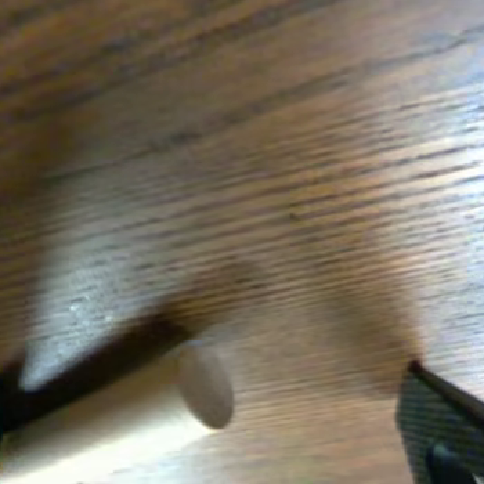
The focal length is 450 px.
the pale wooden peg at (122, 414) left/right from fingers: 13 millimetres to the left
